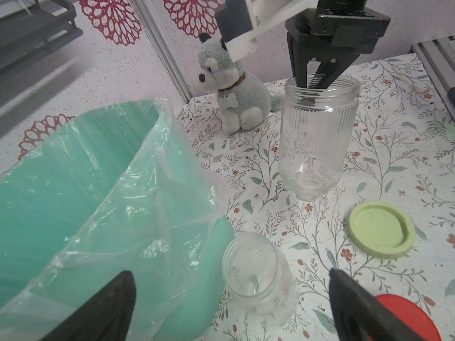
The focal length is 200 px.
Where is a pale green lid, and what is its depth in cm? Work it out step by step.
Location: (381, 227)
Edge pixels: (382, 201), (382, 258)
Size in pixels = 258 − 201 = 57 px
Real size ≈ 8.2 cm
Depth = focal length × real size ÷ size in pixels = 200 × 8.2 ÷ 57 = 28.8 cm
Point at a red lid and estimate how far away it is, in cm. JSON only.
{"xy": [405, 310], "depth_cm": 22.3}
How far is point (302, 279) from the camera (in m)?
0.302
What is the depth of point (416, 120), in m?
0.403
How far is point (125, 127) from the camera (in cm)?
28.7
